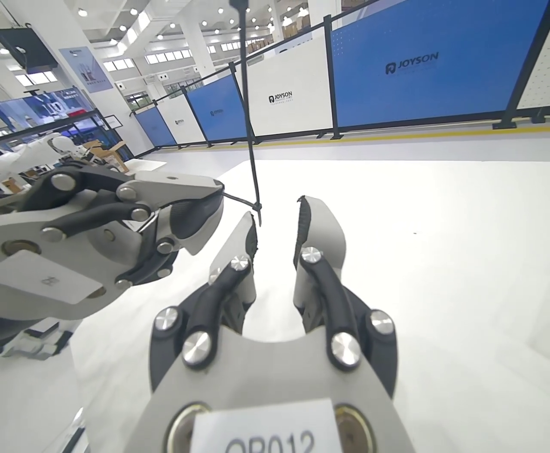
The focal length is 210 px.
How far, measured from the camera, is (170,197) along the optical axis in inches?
5.28

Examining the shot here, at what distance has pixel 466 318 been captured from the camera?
176 mm

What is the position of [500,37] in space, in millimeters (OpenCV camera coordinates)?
(1541, -1245, 1323)

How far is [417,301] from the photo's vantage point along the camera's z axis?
19.7cm

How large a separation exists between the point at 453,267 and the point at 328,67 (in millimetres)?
2446

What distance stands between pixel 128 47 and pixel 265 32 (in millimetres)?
3381

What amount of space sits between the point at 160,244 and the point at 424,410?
226 mm

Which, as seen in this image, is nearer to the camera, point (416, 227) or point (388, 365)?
point (388, 365)

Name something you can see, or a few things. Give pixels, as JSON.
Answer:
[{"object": "black zip tie", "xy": [249, 128]}]

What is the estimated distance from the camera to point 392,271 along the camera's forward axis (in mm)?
228

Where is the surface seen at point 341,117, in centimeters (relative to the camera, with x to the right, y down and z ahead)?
(74.2, -115.4, 224.9)

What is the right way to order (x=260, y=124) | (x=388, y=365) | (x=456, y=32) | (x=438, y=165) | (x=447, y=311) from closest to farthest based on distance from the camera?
(x=388, y=365) < (x=447, y=311) < (x=438, y=165) < (x=456, y=32) < (x=260, y=124)

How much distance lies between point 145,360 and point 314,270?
0.255 metres

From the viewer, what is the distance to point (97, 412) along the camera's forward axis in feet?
0.606

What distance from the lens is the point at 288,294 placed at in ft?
0.786

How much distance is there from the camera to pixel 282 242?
313 mm

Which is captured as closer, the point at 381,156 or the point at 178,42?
the point at 381,156

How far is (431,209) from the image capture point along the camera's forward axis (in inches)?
11.25
